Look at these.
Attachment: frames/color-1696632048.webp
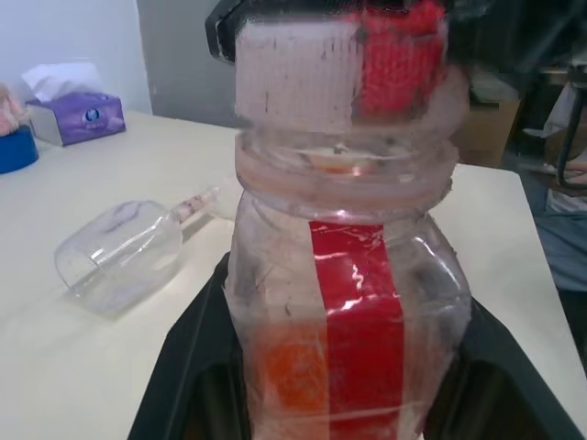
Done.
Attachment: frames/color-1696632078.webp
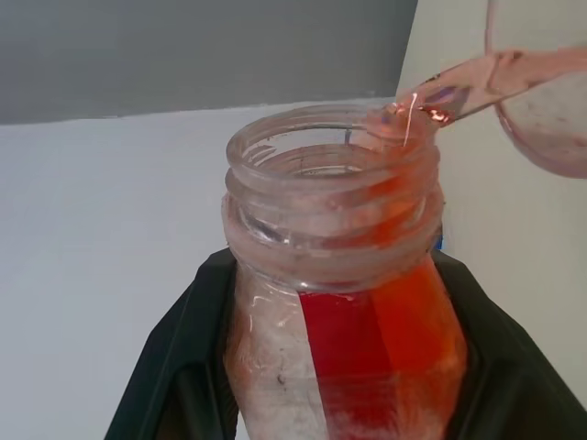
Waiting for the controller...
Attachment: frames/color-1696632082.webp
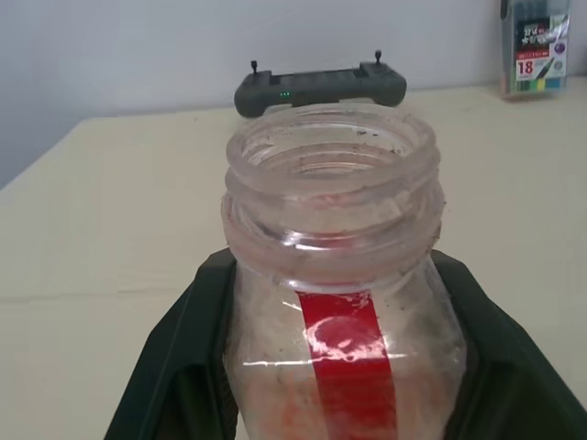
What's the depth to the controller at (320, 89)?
Depth: 17.9 inches.
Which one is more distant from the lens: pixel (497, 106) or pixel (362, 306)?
Pixel (497, 106) is more distant.
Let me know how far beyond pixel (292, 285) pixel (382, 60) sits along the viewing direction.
19.0 inches.
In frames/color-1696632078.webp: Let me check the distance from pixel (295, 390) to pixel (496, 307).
It comes to 1.6 inches.
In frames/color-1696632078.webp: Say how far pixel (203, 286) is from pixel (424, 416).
approx 1.9 inches
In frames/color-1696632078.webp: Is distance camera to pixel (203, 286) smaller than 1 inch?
No.
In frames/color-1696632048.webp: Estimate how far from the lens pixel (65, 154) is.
It's about 22.6 inches away.
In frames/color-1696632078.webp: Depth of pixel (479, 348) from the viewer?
Estimated at 2.5 inches.
